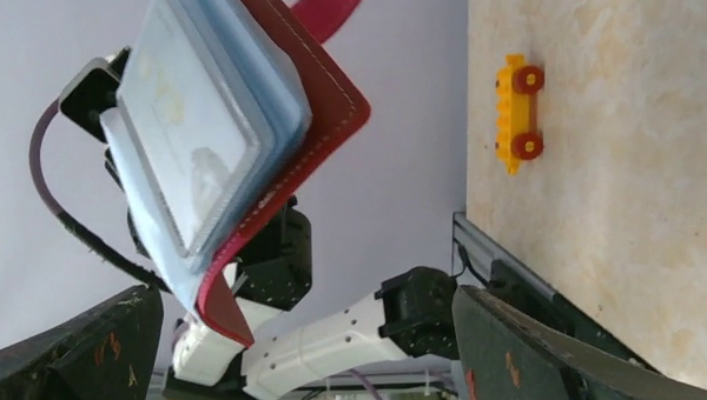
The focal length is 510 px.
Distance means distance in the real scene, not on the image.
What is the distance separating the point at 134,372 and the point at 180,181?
7.6cm

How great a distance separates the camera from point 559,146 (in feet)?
1.577

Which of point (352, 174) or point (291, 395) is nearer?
point (352, 174)

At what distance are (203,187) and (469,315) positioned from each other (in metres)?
0.093

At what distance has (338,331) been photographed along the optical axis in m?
0.546

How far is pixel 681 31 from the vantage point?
31.9 centimetres

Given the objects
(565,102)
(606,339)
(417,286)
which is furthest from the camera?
(417,286)

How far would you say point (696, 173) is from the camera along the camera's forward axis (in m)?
0.310

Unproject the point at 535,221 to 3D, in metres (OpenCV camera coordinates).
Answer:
(0.186, 0.023, 0.537)

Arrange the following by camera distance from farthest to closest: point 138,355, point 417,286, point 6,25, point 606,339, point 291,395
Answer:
point 291,395
point 6,25
point 417,286
point 606,339
point 138,355

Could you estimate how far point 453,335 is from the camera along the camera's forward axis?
0.502 metres

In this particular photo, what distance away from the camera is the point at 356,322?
54.1cm

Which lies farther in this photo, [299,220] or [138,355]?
[299,220]

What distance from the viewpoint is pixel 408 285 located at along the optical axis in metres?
0.529

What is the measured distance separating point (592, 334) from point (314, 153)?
0.367 metres

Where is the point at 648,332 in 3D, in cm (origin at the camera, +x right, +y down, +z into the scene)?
(20.2, 9.1, 35.9)

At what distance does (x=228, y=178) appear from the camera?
157 mm

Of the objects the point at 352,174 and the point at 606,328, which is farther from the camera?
the point at 352,174

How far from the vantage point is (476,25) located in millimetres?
699

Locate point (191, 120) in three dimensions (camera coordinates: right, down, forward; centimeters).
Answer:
(-5.5, -2.7, 17.0)

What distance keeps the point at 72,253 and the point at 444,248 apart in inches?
24.50

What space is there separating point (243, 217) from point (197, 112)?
1.51 inches

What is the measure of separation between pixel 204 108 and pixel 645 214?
1.036ft
